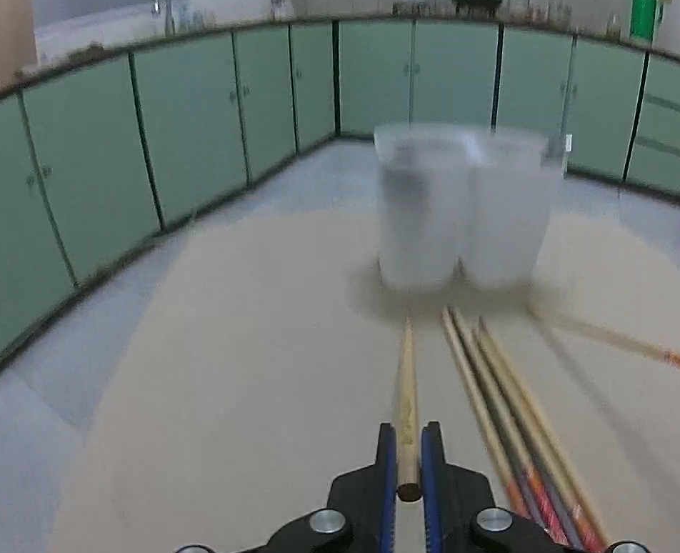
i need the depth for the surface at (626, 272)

about 0.38 meters

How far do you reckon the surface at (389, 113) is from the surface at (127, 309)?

about 1.79 meters

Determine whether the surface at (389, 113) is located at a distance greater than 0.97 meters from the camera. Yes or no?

yes

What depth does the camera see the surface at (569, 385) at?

about 0.27 meters

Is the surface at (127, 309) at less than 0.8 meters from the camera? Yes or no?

no

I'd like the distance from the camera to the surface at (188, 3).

about 1.94 meters

